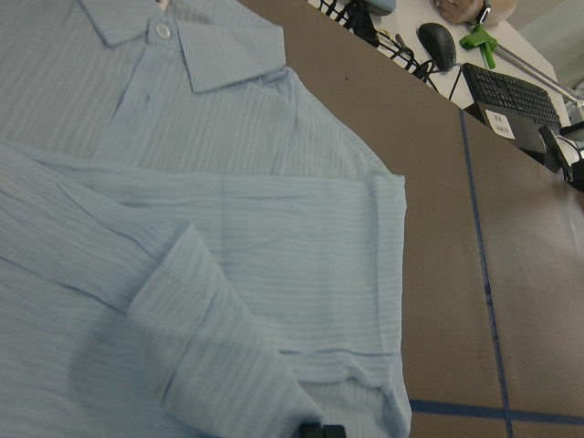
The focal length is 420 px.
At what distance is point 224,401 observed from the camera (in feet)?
0.624

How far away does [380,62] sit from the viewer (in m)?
0.508

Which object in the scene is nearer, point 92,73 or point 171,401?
point 171,401

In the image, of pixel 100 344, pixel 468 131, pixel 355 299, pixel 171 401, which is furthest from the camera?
pixel 468 131

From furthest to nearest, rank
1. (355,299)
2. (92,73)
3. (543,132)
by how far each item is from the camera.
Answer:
(543,132) → (355,299) → (92,73)

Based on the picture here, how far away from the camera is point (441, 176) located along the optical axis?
50.1cm

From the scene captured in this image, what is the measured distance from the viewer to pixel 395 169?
451 millimetres

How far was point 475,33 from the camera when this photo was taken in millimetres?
1004

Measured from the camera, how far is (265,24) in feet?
1.324

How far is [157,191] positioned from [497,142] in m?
0.546

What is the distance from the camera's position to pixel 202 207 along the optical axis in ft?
0.963

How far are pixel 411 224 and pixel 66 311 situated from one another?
12.81 inches

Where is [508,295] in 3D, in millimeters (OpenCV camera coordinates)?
(255, 87, 501)

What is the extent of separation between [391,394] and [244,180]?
0.657 ft

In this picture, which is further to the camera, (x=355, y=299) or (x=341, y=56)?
(x=341, y=56)

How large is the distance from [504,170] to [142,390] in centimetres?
57.7

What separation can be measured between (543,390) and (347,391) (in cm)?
30.1

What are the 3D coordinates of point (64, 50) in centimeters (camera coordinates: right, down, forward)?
(-14.7, -11.0, 27.3)

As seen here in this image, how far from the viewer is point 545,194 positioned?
68.1 cm

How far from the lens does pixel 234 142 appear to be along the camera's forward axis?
0.333 m

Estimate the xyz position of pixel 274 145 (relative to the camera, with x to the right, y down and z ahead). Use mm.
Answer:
(-15, -64, 356)

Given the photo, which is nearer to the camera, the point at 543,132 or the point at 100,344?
the point at 100,344

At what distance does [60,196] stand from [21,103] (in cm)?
6.1
